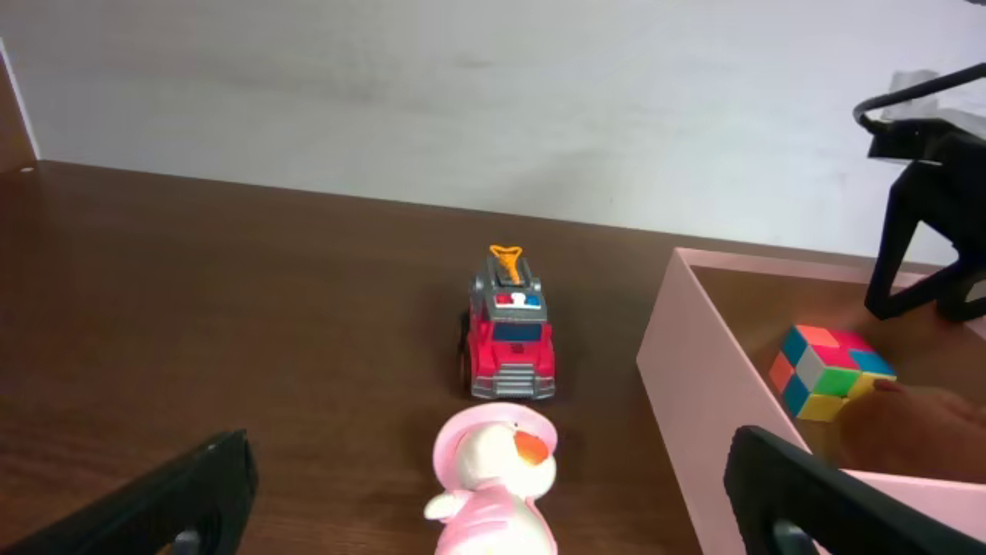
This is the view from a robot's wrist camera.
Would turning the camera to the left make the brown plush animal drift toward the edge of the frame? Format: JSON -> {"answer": "yes"}
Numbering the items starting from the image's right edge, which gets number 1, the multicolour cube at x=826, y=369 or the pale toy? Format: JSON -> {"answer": "the multicolour cube"}
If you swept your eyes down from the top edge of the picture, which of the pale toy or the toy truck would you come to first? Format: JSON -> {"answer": "the toy truck"}
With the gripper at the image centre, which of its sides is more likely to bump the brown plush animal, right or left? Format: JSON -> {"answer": "right"}
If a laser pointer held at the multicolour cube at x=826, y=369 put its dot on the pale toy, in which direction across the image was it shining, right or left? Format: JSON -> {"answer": "left"}
